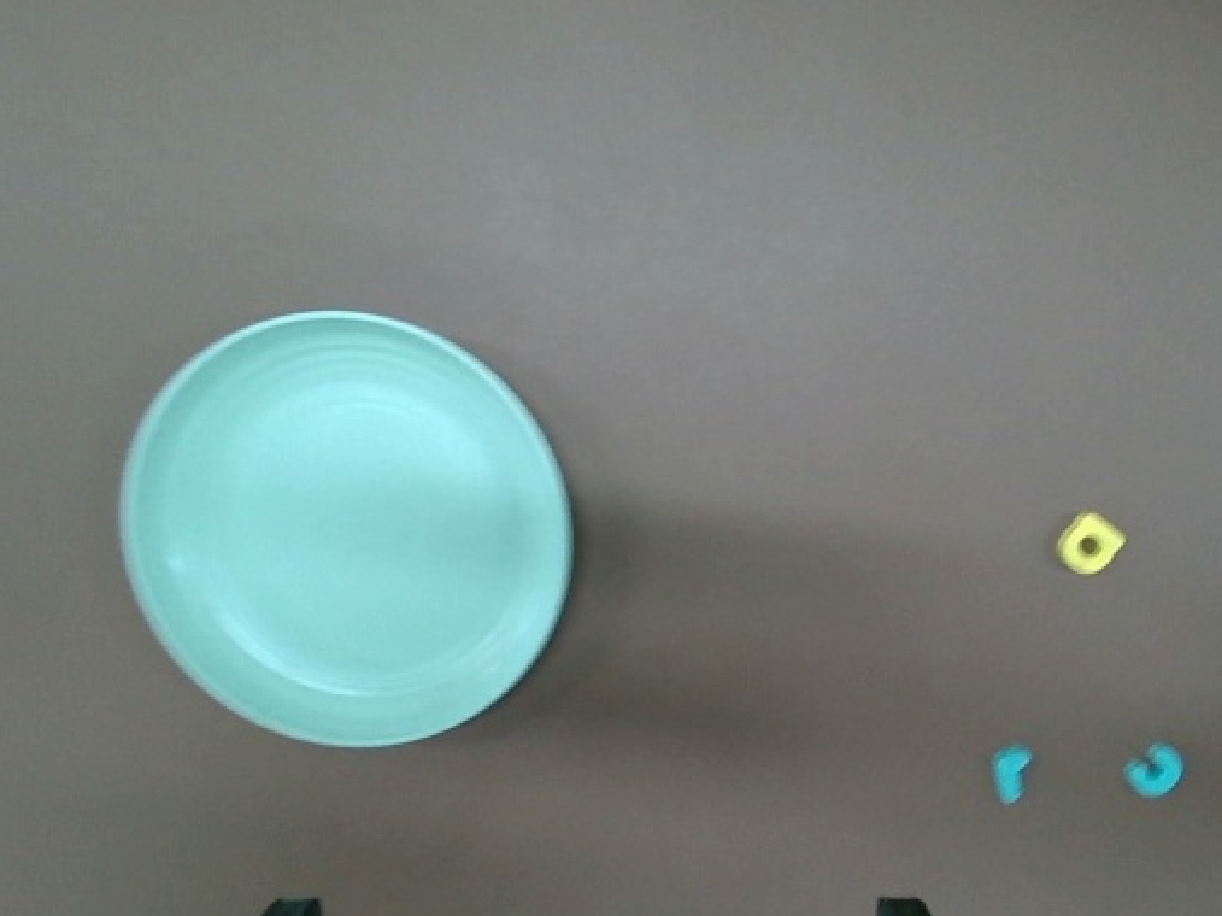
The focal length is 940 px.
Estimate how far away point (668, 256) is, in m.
0.42
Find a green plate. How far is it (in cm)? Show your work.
Position in the image: (345, 512)
Opposite edges: (121, 529), (570, 529)
Apparent span = 570 - 121 = 449 px
True span ~ 19.8 cm
Distance from the camera = focal length * true span / apparent span = 940 * 19.8 / 449 = 41.5 cm
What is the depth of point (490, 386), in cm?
40.1
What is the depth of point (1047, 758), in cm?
47.3
